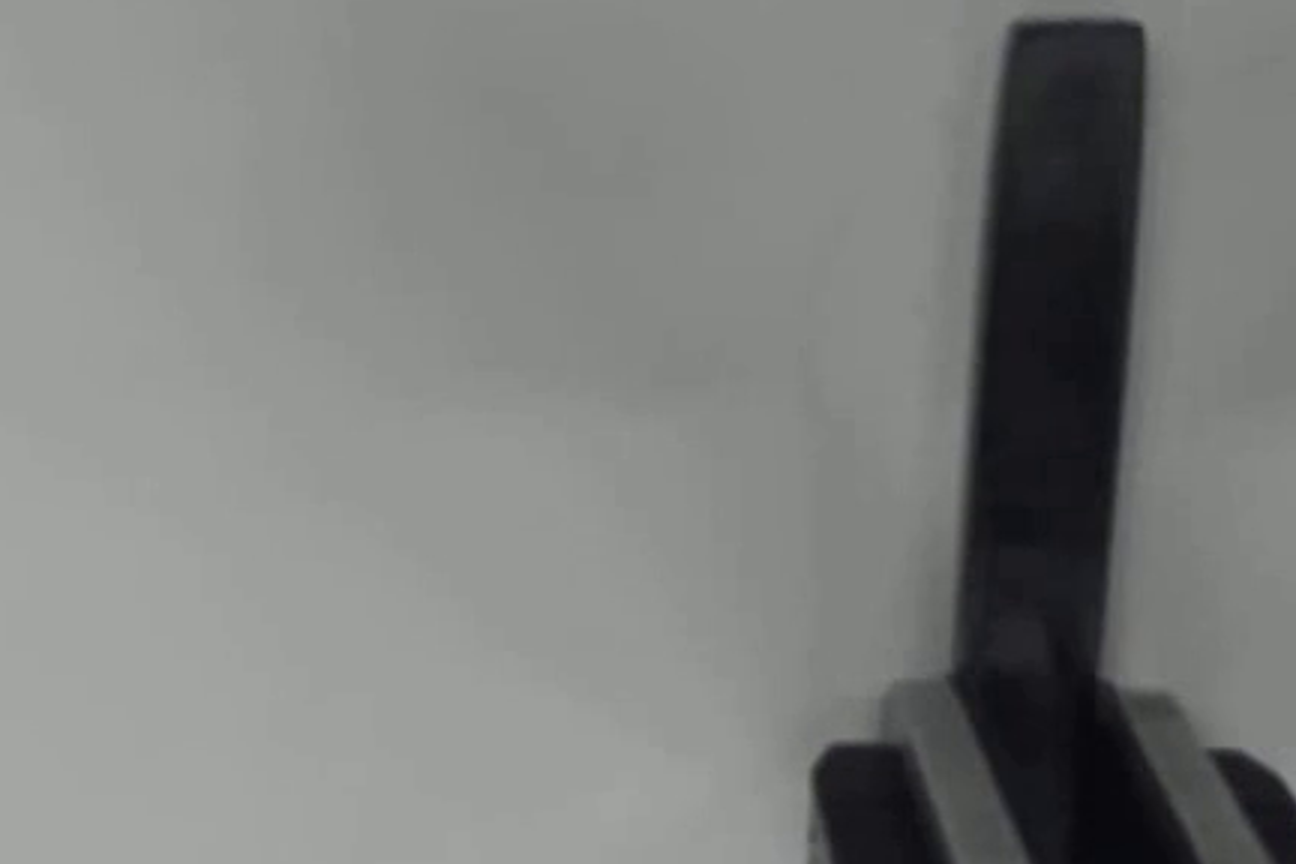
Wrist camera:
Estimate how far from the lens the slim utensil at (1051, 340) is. 15.9 centimeters.
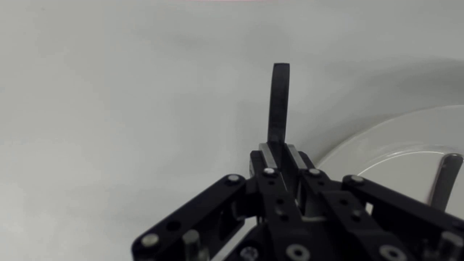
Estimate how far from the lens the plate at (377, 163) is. 23.2 centimeters.
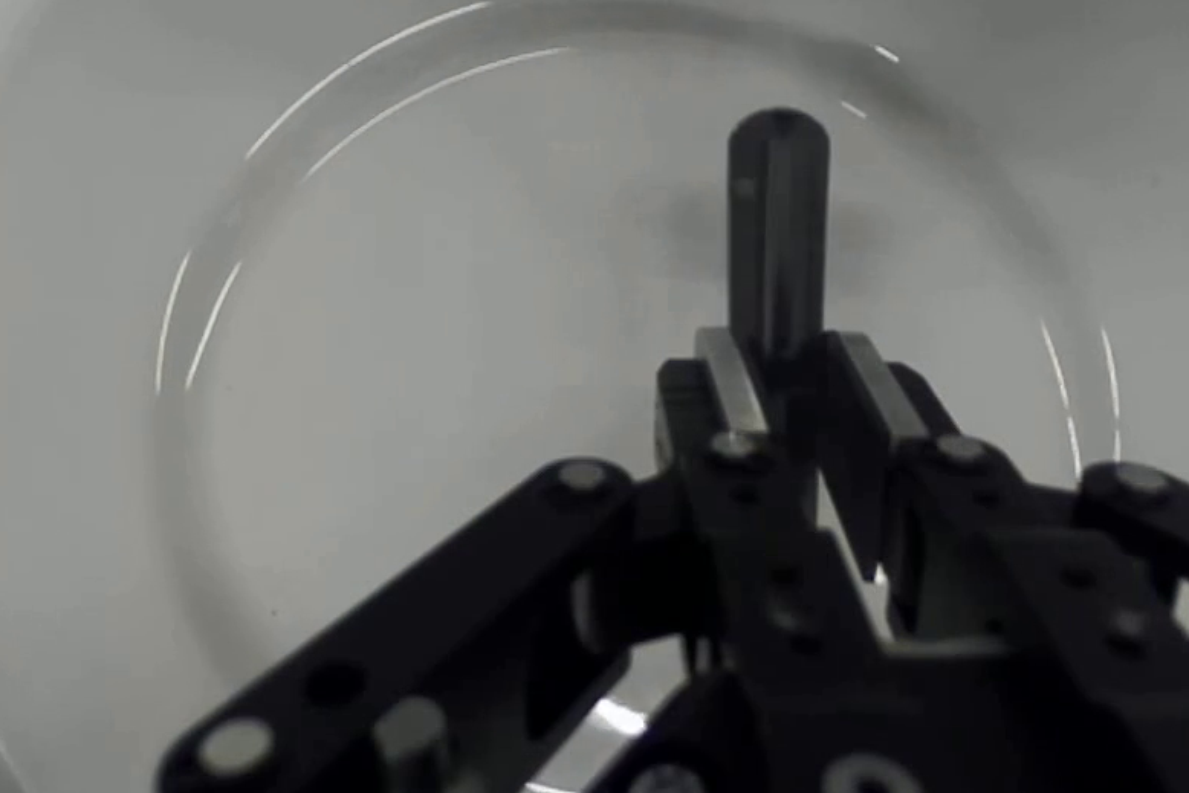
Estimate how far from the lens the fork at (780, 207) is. 16.4 centimeters.
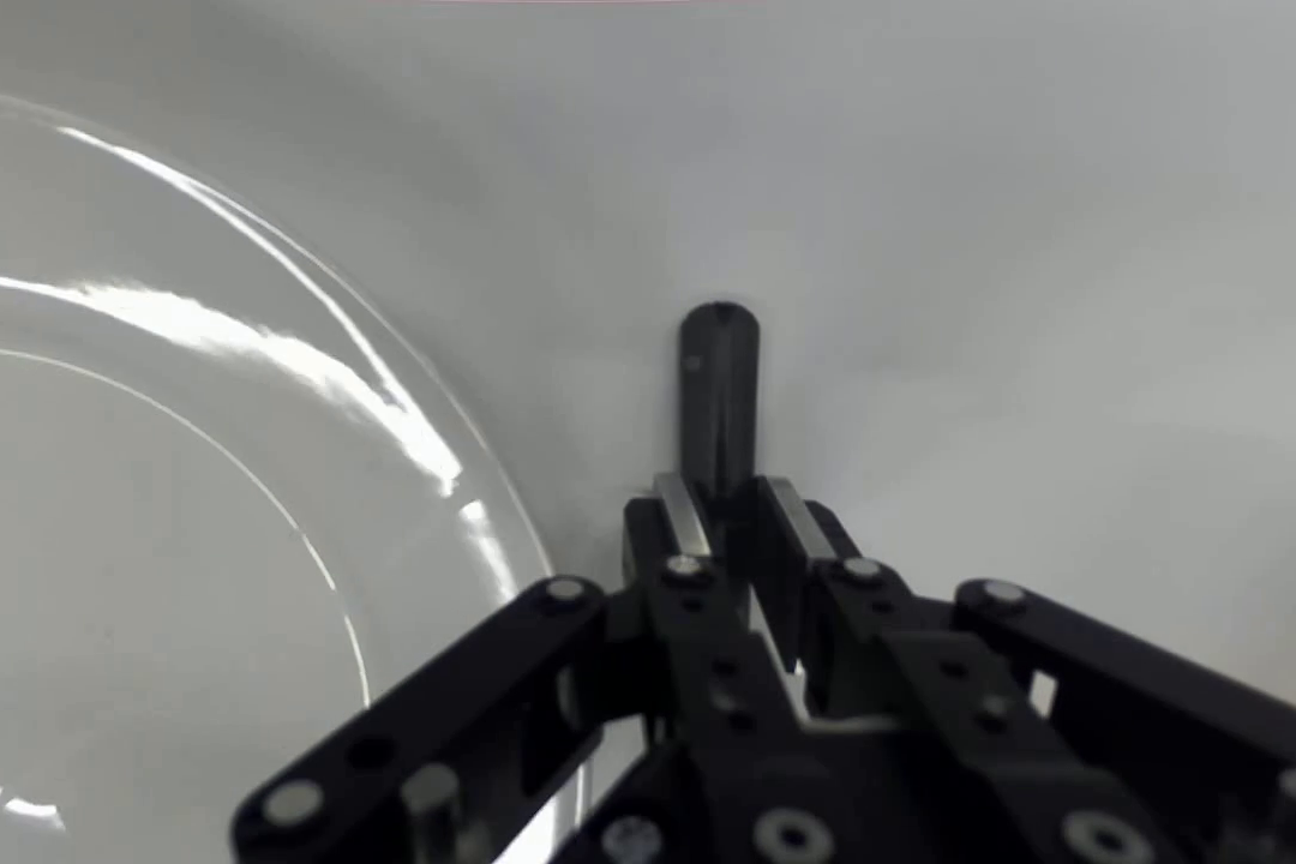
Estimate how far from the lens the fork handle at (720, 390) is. 16.1 centimeters.
